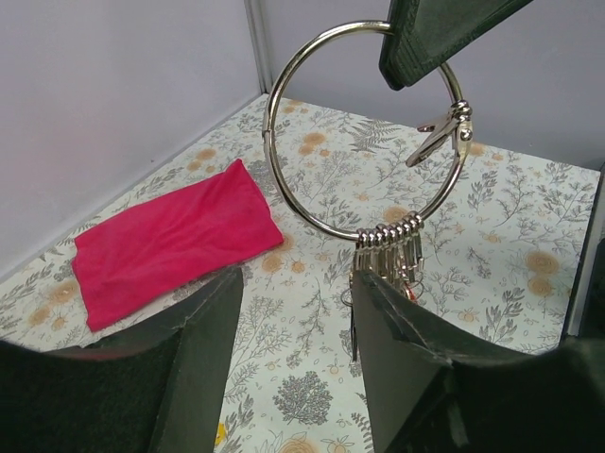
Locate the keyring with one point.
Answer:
(268,137)

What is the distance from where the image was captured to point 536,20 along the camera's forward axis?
0.56 metres

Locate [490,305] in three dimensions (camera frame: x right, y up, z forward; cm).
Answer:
(22.7, -9.0, 44.6)

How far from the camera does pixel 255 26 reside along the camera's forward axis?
82.9 cm

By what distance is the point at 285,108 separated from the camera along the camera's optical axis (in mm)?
839

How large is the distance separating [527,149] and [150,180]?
2.355 feet

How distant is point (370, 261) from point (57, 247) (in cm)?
61.9

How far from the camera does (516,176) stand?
599mm

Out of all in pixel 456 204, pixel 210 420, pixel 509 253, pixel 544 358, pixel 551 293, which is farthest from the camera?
pixel 456 204

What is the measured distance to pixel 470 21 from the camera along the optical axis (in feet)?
0.42

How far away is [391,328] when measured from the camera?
9.0 cm

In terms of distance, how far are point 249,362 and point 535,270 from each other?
382 millimetres

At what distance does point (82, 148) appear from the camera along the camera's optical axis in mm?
625

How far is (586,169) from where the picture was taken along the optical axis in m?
0.59

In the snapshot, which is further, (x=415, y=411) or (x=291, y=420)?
(x=291, y=420)

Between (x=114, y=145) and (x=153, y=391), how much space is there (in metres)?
0.71

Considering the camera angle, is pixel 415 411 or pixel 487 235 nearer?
pixel 415 411

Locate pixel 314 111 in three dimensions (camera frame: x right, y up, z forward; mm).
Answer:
(21, 266, 815)
